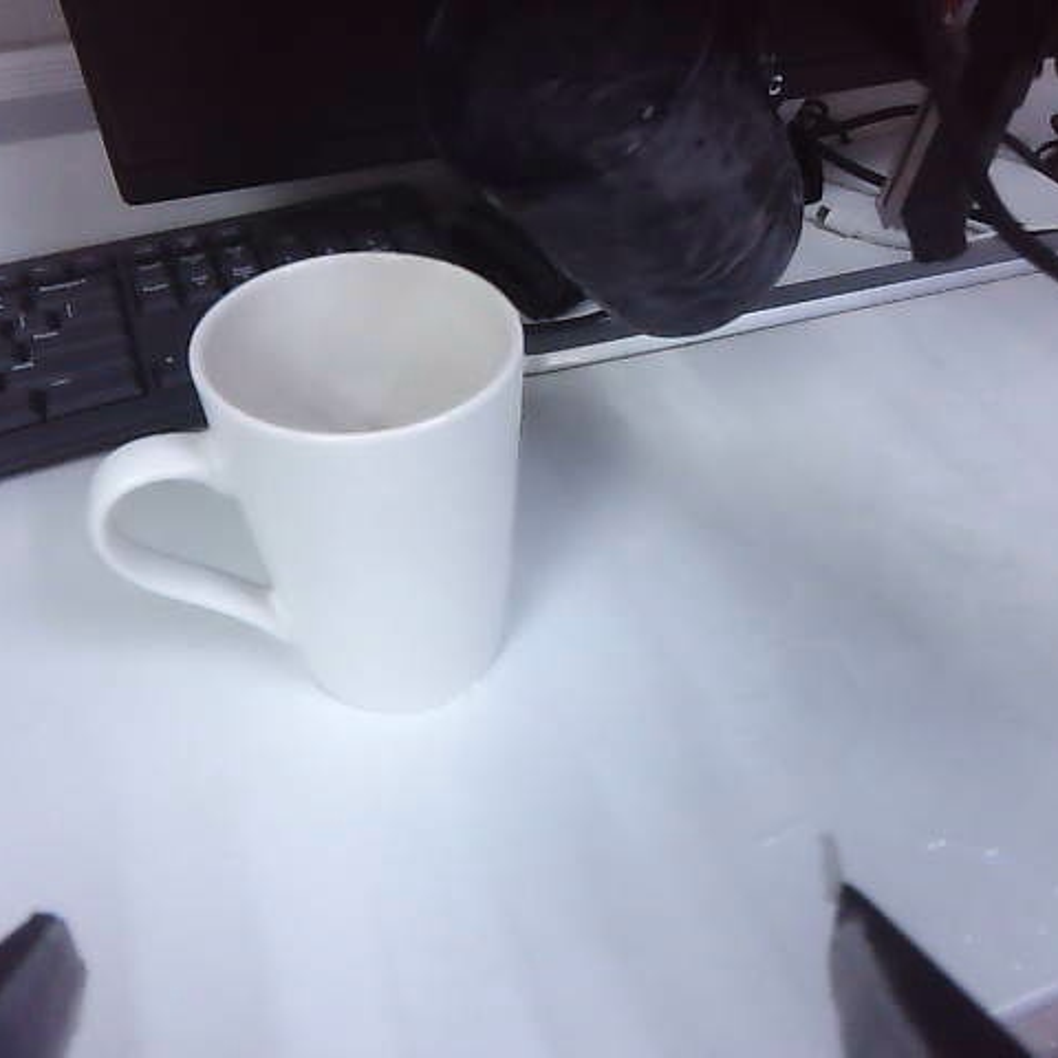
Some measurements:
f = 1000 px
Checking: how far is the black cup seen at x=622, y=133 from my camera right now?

I'd estimate 22.9 cm.

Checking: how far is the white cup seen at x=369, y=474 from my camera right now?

I'd estimate 24.2 cm.

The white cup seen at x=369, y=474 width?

I'd say 10.3 cm.

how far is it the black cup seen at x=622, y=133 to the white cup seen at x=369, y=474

Estimated: 9.9 cm.

